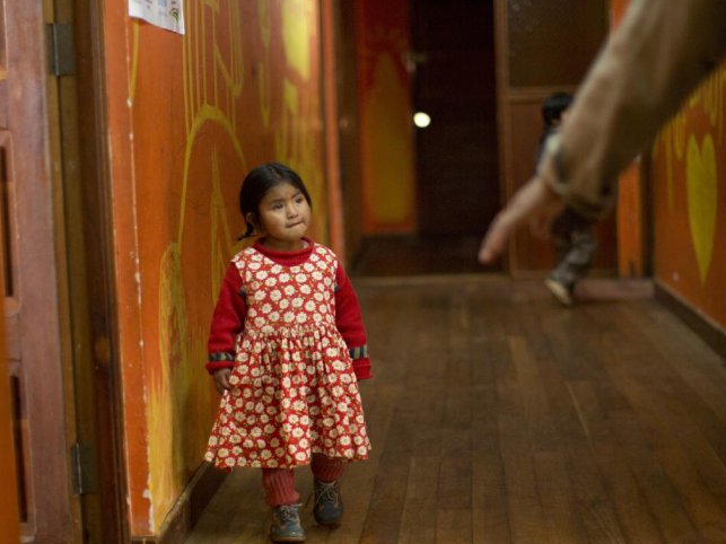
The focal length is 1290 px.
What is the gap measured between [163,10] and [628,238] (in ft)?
16.1

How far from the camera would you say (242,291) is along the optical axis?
292 cm

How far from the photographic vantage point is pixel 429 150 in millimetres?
10043

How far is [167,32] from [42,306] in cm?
74

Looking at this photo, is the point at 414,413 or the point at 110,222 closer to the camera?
the point at 110,222

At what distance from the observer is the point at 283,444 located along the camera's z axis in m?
2.88

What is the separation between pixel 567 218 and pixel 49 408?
4.35m

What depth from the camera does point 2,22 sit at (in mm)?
2525

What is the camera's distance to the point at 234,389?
2.90m

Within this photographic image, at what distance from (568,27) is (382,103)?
2772mm

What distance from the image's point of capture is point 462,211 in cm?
1006

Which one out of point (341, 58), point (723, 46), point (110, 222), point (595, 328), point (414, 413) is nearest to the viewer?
point (723, 46)

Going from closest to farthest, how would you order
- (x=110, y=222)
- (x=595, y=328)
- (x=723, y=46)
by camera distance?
1. (x=723, y=46)
2. (x=110, y=222)
3. (x=595, y=328)

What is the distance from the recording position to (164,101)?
290 centimetres

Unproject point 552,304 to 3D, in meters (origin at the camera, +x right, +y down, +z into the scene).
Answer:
(0.96, 0.16, 6.51)

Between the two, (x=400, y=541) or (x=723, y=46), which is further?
(x=400, y=541)

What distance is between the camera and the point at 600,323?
19.2 feet

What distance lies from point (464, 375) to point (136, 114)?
237cm

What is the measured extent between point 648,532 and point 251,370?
0.95 meters

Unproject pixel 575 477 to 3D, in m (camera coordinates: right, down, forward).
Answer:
(0.55, 0.53, 3.31)

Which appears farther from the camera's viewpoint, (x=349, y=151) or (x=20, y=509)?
(x=349, y=151)

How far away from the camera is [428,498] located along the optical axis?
3198 millimetres

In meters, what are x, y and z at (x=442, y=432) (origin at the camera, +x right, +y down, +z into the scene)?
(0.24, 0.48, 3.89)
